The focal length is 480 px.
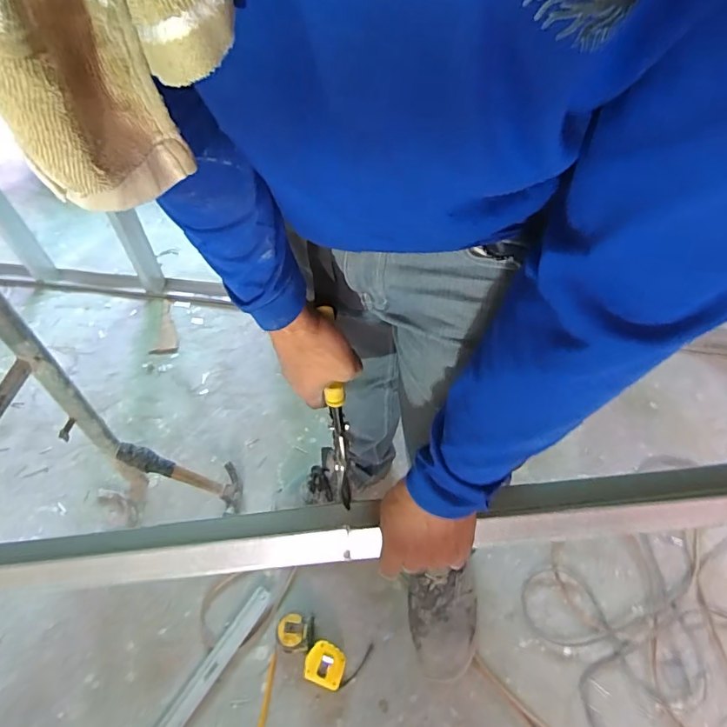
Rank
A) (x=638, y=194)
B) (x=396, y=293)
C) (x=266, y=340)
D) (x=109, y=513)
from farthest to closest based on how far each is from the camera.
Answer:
(x=266, y=340) → (x=109, y=513) → (x=396, y=293) → (x=638, y=194)

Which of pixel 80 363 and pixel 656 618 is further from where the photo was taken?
pixel 80 363

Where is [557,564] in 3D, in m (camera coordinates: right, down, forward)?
(0.395, 0.409, 0.984)

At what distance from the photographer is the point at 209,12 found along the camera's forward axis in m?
0.16

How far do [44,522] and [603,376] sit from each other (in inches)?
49.04

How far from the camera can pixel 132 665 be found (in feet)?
3.01

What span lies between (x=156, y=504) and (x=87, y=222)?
45.30 inches

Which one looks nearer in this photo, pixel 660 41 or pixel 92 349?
pixel 660 41

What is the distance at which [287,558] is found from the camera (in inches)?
20.04

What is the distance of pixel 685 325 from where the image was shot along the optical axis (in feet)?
0.75

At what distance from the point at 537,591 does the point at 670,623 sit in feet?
0.78

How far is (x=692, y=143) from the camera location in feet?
0.56

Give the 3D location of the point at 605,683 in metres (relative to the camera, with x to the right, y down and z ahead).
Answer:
(0.430, 0.568, 0.860)

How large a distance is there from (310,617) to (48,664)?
0.51 metres

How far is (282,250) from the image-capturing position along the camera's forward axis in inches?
15.81

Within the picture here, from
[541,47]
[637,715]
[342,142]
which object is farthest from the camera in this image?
[637,715]

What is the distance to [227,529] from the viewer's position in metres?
0.56

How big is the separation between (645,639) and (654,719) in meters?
0.12

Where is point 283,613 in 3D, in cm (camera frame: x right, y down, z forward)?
(-15.8, 49.2, 95.3)

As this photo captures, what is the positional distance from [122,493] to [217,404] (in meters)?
0.30

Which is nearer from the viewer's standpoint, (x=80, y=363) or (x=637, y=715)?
(x=637, y=715)

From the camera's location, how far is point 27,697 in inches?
35.28

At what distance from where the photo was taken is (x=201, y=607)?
967mm
